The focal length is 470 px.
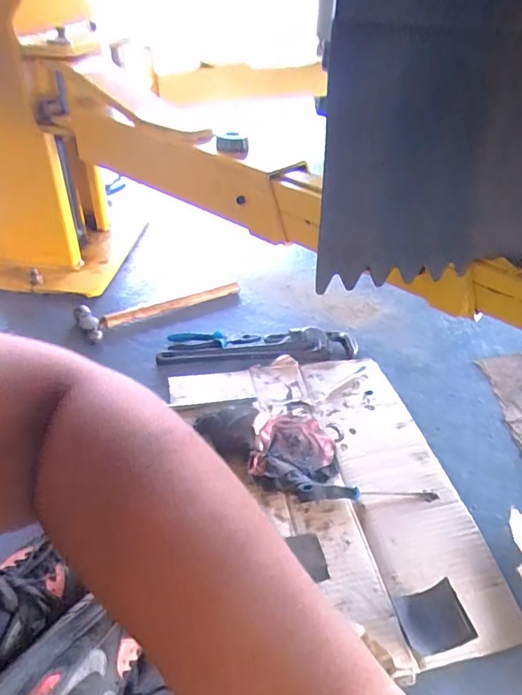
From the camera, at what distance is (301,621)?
0.610 feet

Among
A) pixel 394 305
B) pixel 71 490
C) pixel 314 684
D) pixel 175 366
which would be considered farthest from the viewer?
pixel 394 305

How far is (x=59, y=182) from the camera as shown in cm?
114.5

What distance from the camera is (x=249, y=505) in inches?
8.88

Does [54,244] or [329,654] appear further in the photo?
[54,244]

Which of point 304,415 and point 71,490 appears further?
point 304,415

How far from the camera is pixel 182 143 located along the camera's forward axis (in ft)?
2.75

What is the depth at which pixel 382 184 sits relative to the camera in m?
0.48

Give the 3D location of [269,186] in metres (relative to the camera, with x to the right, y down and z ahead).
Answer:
(0.013, -0.236, 0.690)

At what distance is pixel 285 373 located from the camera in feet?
3.20

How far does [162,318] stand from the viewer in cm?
110.2

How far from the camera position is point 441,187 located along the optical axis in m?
0.51

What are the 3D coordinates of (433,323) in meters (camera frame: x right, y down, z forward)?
(0.422, -0.059, 1.151)

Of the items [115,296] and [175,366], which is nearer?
[175,366]

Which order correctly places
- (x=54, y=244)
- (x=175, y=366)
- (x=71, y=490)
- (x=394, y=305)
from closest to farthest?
(x=71, y=490) < (x=175, y=366) < (x=394, y=305) < (x=54, y=244)

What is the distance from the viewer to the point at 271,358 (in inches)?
39.52

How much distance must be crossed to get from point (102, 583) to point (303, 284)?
1078 mm

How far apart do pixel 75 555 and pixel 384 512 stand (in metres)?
0.60

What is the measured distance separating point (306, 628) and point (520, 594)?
0.62 meters

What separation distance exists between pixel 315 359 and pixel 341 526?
383 mm

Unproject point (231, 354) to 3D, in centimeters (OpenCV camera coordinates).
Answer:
(-6.3, 1.6, 102.5)

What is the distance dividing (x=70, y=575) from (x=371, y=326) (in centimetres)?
82.4

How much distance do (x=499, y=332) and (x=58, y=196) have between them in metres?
1.11
